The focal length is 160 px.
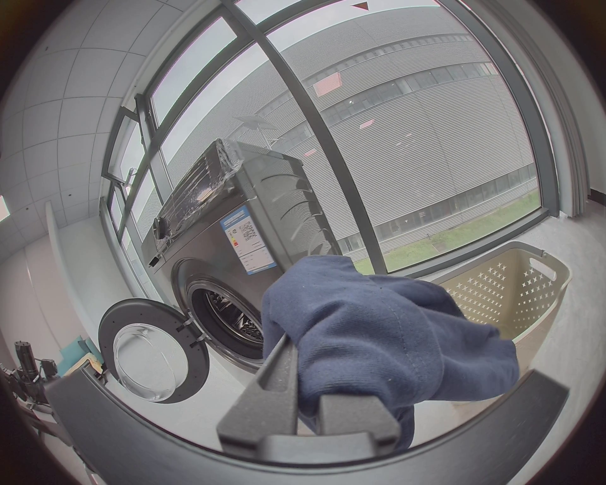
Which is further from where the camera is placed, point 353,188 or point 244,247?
point 353,188

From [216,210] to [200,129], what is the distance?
1.385 m

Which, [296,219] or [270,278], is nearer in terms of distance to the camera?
[270,278]

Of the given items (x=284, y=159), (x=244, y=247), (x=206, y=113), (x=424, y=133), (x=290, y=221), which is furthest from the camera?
(x=206, y=113)

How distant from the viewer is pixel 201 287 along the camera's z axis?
14.80 inches

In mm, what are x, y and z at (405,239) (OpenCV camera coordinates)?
(623, -16, 906)

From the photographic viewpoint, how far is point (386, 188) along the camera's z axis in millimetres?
848

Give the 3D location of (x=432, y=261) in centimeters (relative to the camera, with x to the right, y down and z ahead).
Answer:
(80.3, 12.1, 85.3)

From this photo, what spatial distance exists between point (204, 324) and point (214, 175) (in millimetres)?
509

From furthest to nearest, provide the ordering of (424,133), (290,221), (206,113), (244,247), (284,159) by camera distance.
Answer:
1. (206,113)
2. (424,133)
3. (284,159)
4. (290,221)
5. (244,247)

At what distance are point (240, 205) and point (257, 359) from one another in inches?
18.45

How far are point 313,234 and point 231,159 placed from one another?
26.5cm

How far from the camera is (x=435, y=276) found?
30.99 inches

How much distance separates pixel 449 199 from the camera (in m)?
0.745

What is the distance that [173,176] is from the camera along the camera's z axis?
1.314 metres

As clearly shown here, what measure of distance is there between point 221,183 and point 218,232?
9.3 cm

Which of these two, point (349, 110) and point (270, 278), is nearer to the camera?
point (270, 278)

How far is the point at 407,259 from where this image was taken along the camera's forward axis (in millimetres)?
940

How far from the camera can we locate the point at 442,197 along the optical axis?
755 millimetres

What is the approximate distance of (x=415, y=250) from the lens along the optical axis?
2.974ft

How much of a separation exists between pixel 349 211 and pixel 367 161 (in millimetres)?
304

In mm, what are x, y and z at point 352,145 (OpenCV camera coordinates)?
(273, -538, 818)

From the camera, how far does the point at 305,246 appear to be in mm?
356
